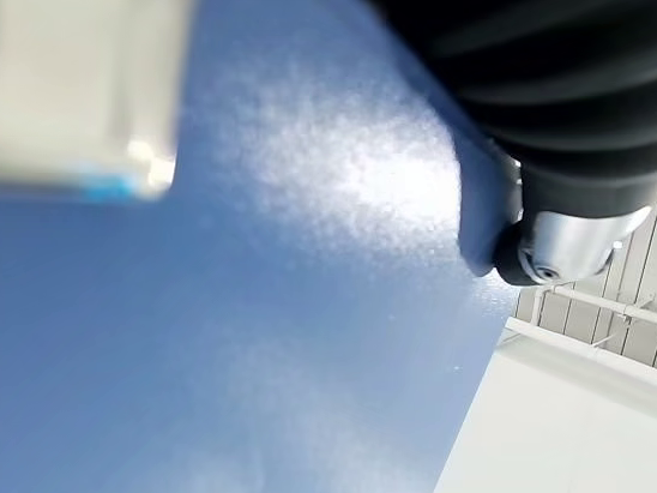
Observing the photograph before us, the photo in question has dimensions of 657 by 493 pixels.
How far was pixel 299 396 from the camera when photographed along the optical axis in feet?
0.205

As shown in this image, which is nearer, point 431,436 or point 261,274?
point 261,274

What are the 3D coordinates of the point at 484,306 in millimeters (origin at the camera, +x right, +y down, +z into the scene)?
(42, 16, 101)

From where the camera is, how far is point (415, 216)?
0.075 m

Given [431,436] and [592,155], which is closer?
[592,155]

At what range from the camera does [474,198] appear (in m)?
0.096

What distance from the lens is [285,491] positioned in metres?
0.066

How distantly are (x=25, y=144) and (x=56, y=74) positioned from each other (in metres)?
0.021

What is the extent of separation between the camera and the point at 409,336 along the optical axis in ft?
0.264

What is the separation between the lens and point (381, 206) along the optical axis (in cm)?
6.4

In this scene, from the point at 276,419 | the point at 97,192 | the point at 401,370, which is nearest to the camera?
the point at 97,192

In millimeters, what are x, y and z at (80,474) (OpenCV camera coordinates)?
(-28, 26, 42)

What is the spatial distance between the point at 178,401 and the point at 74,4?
51 millimetres

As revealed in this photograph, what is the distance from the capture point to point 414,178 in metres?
0.070

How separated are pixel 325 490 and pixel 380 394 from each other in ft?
0.070

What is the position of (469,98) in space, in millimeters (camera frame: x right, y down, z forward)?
(27, -28, 73)

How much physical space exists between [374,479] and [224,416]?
2.11 inches

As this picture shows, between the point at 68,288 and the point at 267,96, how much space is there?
0.097ft

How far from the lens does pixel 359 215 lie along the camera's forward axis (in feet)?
0.199

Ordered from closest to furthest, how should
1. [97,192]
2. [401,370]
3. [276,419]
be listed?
[97,192]
[276,419]
[401,370]

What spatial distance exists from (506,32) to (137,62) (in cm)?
5.0

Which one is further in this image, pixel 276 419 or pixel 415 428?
pixel 415 428

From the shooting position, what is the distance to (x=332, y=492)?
76 millimetres
